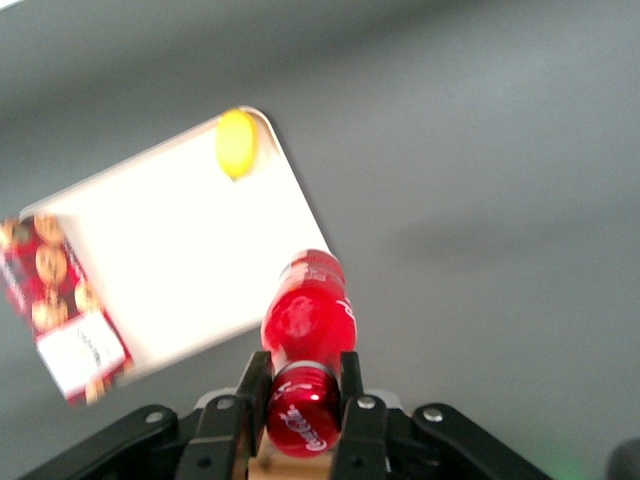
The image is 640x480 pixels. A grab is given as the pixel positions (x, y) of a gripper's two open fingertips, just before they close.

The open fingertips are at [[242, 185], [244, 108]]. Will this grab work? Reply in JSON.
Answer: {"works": true}

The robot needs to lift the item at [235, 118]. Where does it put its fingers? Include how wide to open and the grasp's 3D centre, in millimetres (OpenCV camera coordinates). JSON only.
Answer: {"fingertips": [[212, 146], [268, 148]], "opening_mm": 66, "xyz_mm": [-100, -110, 457]}

